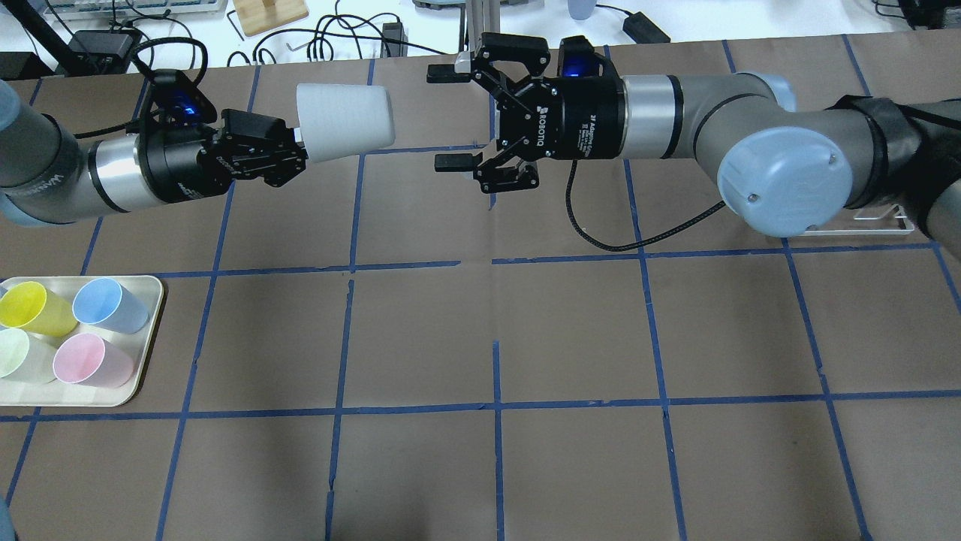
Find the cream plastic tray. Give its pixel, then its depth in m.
(149, 289), 0.896 m
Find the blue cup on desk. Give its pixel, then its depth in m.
(579, 10), 1.187 m
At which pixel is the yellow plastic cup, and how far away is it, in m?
(27, 305), 0.841 m
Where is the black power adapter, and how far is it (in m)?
(643, 30), 1.153 m
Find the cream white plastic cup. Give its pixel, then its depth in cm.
(28, 356), 78.5 cm
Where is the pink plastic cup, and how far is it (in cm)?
(82, 358), 81.3 cm
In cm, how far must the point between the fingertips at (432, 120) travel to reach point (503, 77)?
7.6
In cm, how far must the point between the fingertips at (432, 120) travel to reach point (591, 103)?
14.6
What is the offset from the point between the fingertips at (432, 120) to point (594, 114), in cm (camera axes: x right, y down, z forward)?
14.3, 0.5, -3.7
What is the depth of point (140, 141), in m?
0.520
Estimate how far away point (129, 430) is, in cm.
80.0
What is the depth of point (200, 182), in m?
0.527
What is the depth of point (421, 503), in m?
0.737
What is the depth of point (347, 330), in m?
0.848
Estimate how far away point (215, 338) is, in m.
0.857
